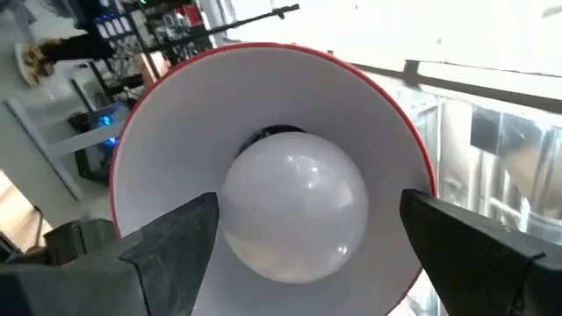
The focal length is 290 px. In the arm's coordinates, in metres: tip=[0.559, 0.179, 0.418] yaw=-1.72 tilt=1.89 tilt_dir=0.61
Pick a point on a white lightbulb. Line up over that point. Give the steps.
White lightbulb: pixel (295, 205)
Going straight down, the gripper lands at: (272, 223)
Error right in the image ≈ -0.001 m
Error up in the image ≈ -0.008 m (measured parallel to the ground, though from here the point appears above the landing spot)
Image right, in the arm's axes = (cos(yaw), sin(yaw)) = (cos(-1.72), sin(-1.72)) = (-0.149, -0.989)
Image up, in the arm's axes = (-sin(yaw), cos(yaw)) = (0.989, -0.149)
Move = error right · image right + error up · image up = -0.001 · (-0.149, -0.989) + (-0.008) · (0.989, -0.149) = (-0.008, 0.002) m
Goal = tip + move = (0.559, 0.179) + (-0.008, 0.002) = (0.551, 0.181) m
Distance to move = √((-0.008)² + 0.002²) = 0.008 m
Already lined up (within 0.02 m)? 0.008 < 0.02, so yes
